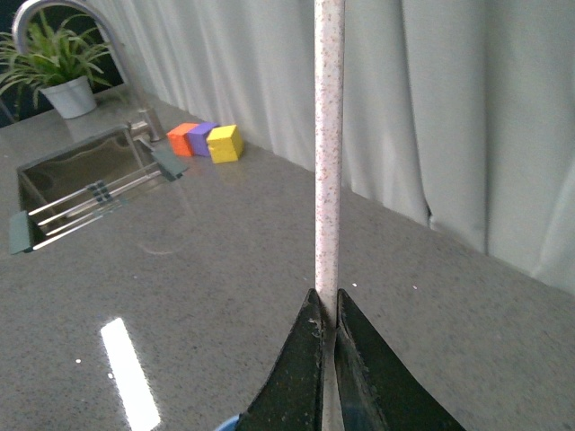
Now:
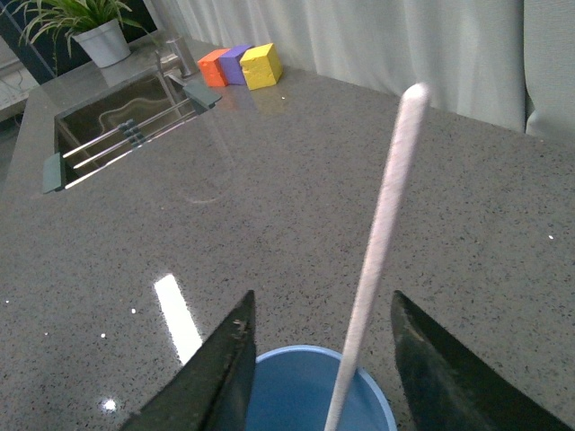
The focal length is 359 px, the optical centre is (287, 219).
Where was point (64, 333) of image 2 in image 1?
[43, 399]
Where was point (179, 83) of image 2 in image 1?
[147, 147]
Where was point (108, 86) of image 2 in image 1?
[73, 141]
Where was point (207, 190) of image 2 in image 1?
[176, 261]
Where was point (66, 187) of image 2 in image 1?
[35, 248]
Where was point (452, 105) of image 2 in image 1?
[379, 199]
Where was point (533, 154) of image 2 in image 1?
[433, 247]
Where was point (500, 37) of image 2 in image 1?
[407, 161]
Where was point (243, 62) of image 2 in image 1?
[209, 140]
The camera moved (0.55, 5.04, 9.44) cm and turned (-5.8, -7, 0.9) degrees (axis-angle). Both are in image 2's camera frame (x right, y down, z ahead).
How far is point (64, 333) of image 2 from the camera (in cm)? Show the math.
Match in image 1: (43, 399)
Lens distortion: small
Without the rotation = (43, 399) rotated by (5.8, 7, -0.9) degrees = (113, 348)
Disparity in x = 113 - 64 = 49 px
Pixels from centre = 113 - 287 = -174 px
Depth = (focal length * move right - pixels from centre * move ahead) / disparity = (359 * 0.55 - (-174) * 9.44) / 49 = (197.45 - (-1642.56)) / 49 = 1840.01 / 49 = 37.6 cm
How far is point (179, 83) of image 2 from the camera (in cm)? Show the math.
Match in image 1: (147, 147)
Lens distortion: small
Without the rotation = (147, 147) rotated by (5.8, 7, -0.9) degrees = (191, 114)
Disparity in y = 114 - 83 = 31 px
Pixels from centre = 114 - 219 = -105 px
Depth = (focal length * move down - pixels from centre * move ahead) / disparity = (359 * 5.04 - (-105) * 9.44) / 31 = (1809.36 - (-991.2)) / 31 = 2800.56 / 31 = 90.3 cm
